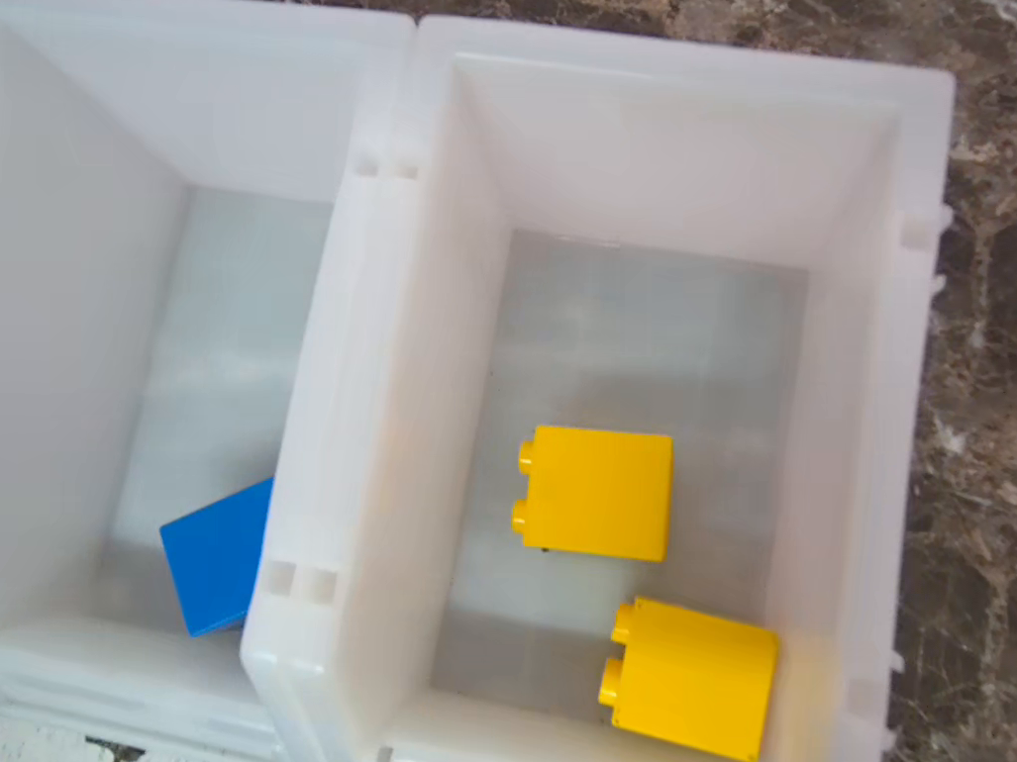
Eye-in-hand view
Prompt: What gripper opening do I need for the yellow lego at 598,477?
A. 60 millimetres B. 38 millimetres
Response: B

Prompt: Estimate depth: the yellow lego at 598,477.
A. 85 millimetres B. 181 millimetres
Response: B

